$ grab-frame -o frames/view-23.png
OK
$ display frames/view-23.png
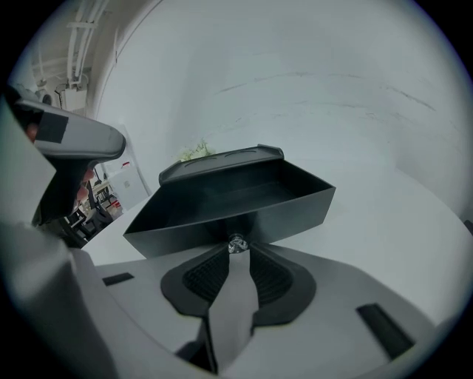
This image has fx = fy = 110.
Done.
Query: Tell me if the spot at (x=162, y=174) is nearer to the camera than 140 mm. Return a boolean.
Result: False
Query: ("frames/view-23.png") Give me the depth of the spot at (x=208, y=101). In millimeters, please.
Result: 400 mm from the camera.
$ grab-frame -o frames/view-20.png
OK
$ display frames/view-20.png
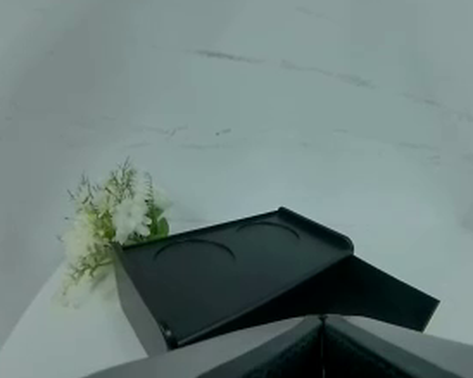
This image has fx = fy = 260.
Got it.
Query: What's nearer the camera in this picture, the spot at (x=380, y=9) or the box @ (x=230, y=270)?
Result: It looks like the box @ (x=230, y=270) is nearer.
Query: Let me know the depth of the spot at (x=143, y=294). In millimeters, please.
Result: Roughly 205 mm.
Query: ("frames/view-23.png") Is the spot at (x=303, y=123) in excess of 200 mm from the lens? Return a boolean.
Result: True
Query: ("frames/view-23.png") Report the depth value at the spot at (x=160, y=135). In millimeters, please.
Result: Depth: 585 mm.
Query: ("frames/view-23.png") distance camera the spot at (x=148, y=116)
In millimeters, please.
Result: About 554 mm.
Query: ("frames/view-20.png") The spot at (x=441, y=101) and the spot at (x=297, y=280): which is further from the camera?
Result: Looks like the spot at (x=441, y=101).
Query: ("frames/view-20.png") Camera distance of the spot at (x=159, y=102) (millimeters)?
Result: The depth is 451 mm.
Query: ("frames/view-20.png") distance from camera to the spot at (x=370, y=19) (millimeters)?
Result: Roughly 411 mm from the viewpoint.
